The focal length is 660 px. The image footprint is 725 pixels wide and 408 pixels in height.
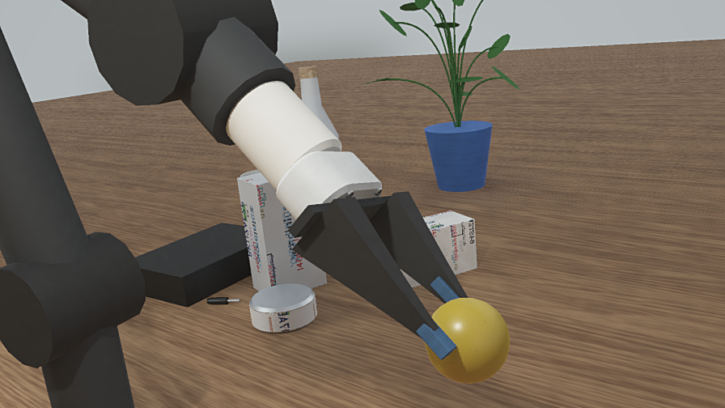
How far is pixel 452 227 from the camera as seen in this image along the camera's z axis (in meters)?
0.930

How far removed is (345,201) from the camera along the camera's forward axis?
32.3 centimetres

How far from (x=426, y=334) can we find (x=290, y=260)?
24.69 inches

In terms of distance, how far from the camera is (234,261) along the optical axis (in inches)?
39.18

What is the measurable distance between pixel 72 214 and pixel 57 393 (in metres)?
0.138

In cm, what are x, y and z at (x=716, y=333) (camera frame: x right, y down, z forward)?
(38.8, 14.1, 72.1)

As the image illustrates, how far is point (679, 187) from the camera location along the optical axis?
1261mm

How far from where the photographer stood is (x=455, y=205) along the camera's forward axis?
1290mm

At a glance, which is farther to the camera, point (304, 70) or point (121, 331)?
point (304, 70)

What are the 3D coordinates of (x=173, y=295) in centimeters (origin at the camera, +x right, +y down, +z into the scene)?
(-27.0, 13.0, 94.0)

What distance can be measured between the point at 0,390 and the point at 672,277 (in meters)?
0.841

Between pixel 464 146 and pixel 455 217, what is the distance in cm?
40.7

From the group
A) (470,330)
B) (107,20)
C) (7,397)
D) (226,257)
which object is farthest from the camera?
(226,257)

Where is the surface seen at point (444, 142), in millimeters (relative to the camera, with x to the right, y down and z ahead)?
(168, -125, 1345)

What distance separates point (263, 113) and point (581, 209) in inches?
37.19

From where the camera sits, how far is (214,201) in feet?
4.924

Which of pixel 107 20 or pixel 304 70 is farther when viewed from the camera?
pixel 304 70

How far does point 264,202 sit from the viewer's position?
0.886 m

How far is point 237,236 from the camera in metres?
1.072

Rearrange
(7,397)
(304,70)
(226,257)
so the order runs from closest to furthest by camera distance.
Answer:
(7,397)
(226,257)
(304,70)

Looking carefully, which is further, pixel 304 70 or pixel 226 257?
pixel 304 70

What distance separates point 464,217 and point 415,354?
0.278 m

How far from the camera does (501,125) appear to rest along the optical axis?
210.6 centimetres
